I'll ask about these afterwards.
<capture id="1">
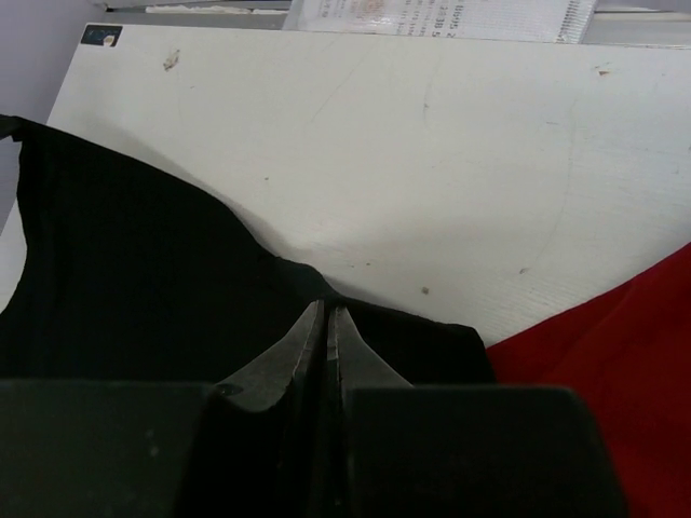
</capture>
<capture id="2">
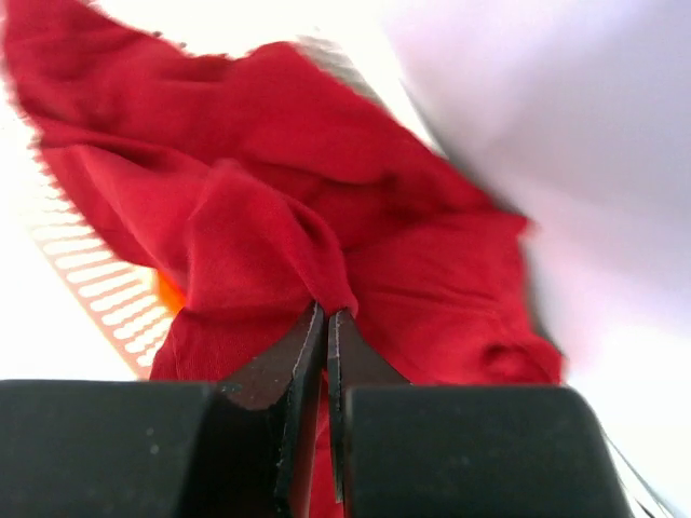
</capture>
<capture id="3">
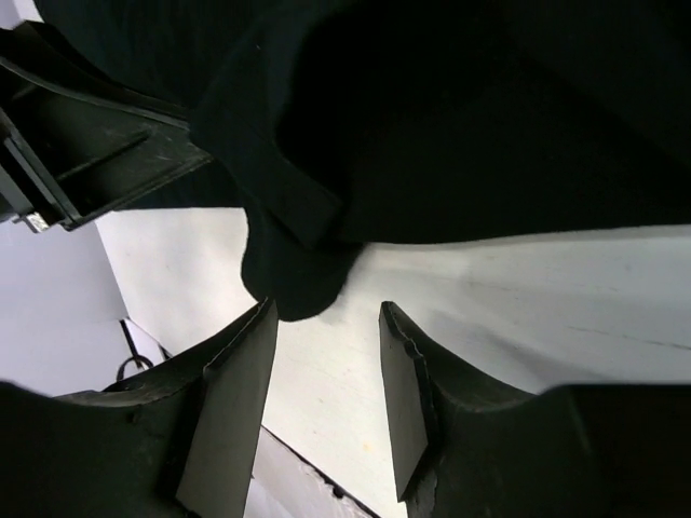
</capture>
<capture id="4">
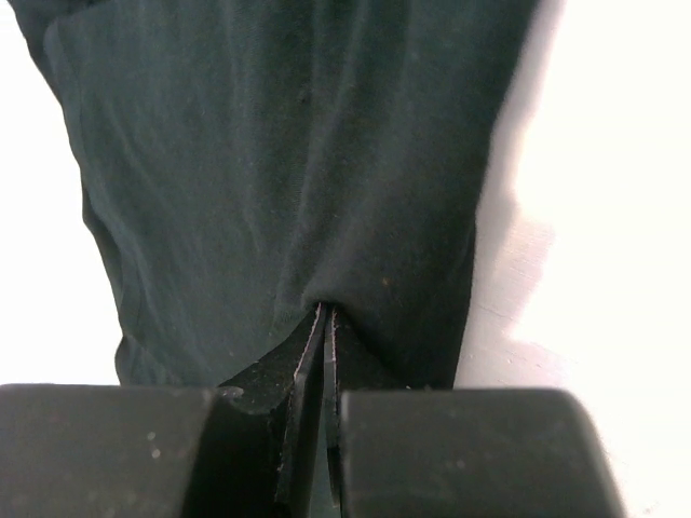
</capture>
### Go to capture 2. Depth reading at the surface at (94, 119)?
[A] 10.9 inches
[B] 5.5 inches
[A]

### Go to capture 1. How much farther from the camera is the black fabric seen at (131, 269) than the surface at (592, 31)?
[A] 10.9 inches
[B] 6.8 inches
[B]

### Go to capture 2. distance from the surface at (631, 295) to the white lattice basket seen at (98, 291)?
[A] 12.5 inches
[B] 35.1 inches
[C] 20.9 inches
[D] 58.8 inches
[A]

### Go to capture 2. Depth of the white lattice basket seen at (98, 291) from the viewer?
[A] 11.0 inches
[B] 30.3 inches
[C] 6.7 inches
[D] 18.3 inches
[A]

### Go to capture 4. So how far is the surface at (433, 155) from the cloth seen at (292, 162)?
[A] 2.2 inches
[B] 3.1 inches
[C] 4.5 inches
[A]

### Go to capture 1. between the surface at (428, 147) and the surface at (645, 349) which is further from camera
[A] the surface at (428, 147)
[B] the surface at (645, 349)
[A]

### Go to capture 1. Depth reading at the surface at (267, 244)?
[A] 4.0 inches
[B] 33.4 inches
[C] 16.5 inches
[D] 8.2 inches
[C]

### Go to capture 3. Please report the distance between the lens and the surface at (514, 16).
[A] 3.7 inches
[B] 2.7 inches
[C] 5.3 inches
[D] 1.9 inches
[A]

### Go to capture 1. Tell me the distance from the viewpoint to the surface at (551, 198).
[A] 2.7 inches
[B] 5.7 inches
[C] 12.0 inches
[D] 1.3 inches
[C]

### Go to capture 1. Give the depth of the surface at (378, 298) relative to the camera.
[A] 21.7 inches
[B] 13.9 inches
[B]

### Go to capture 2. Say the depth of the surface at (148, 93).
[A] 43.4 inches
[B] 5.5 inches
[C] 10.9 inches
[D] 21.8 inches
[C]

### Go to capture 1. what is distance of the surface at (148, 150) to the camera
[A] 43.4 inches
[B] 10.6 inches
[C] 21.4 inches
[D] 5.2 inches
[C]

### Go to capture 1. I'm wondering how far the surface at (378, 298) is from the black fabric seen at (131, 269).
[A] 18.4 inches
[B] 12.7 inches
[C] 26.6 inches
[B]

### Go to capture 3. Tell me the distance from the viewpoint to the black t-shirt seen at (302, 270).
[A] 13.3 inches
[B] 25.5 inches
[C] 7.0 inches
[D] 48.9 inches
[C]

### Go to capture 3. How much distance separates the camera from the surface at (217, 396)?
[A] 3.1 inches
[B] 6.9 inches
[A]

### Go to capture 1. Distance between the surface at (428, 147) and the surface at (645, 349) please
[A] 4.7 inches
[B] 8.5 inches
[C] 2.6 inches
[B]

